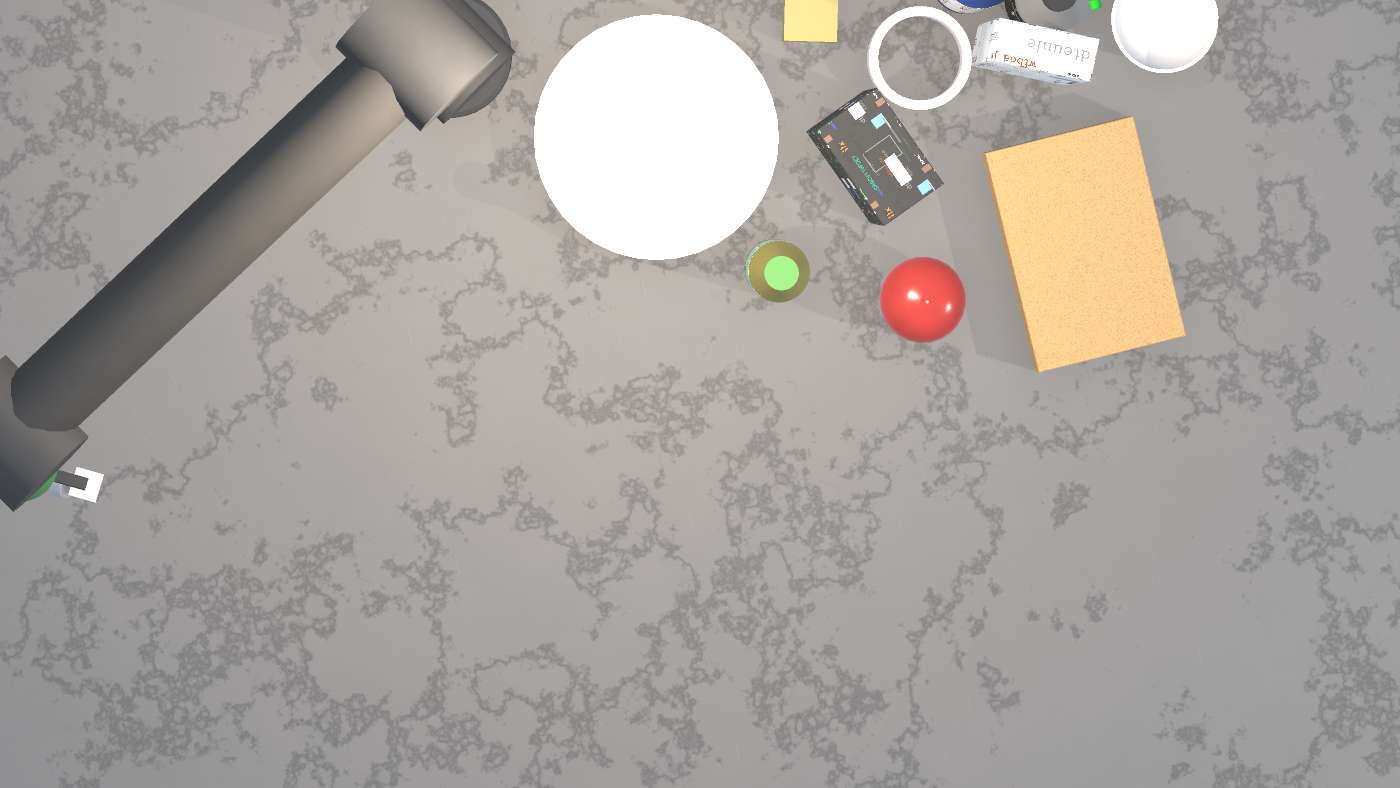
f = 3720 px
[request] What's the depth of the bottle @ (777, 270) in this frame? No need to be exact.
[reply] ~11 feet
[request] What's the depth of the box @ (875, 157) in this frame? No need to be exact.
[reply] ~11 feet
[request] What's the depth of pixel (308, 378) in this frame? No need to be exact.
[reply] ~11 feet
